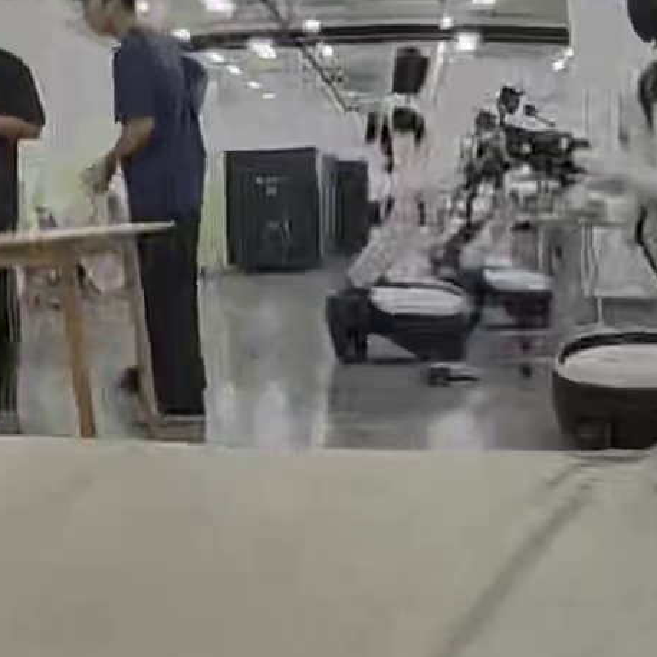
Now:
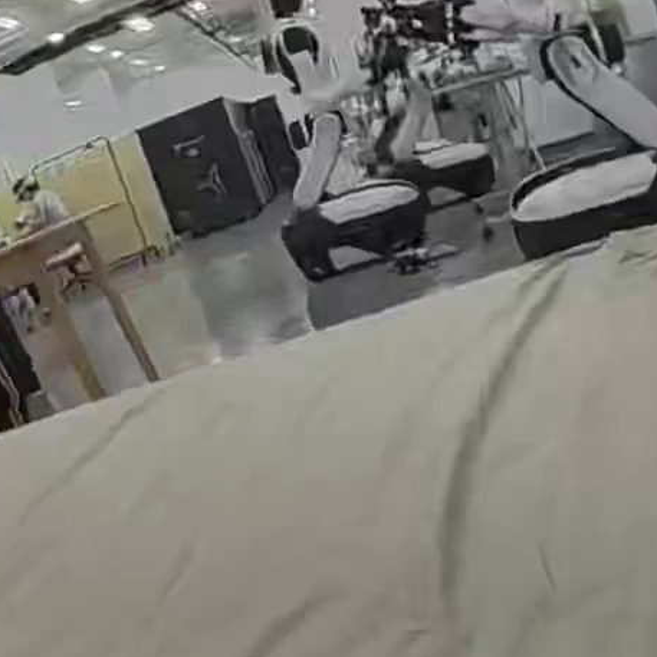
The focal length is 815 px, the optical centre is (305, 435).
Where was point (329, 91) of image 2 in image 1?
[420, 180]
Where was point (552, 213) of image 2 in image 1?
[597, 380]
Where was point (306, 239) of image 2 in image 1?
[349, 317]
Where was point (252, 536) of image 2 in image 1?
out of view
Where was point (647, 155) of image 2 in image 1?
out of view
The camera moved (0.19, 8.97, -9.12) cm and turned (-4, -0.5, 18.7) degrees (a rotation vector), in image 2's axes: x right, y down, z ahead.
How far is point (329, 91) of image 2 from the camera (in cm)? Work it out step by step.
Same point in image 1: (420, 180)
Lens distortion: too large to triangulate
Estimated depth ≈ 370.2 cm
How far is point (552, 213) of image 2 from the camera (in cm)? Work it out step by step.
Same point in image 1: (597, 380)
Lens distortion: too large to triangulate
Estimated depth ≈ 242.1 cm
